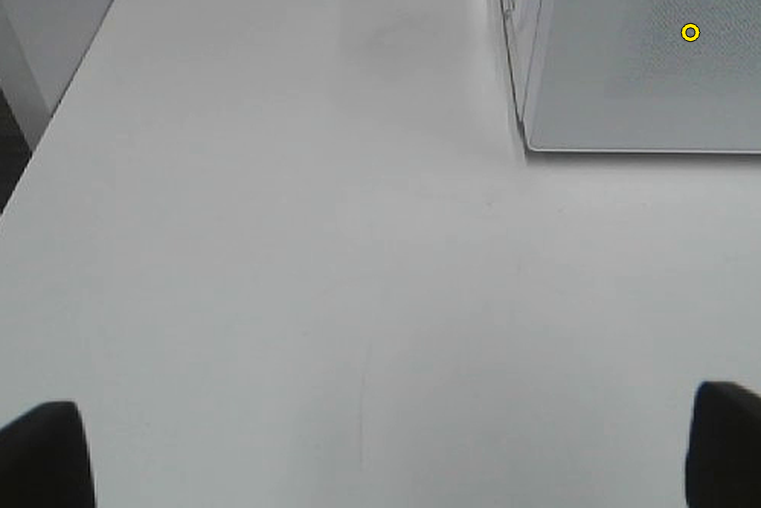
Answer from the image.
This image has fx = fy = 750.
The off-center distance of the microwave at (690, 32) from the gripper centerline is 190 mm right.
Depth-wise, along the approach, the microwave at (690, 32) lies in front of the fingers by 365 mm.
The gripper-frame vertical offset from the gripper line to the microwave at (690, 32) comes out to 29 mm up.
